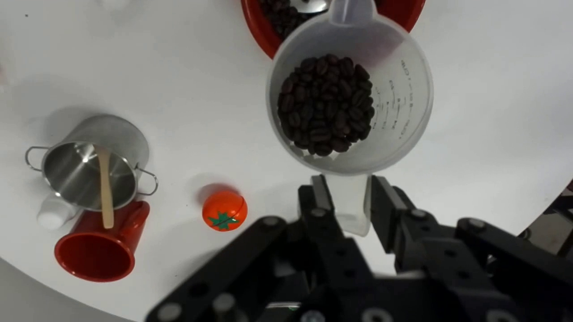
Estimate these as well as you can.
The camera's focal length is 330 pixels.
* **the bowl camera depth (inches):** 11.2
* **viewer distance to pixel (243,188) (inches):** 18.0
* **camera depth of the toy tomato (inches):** 17.2
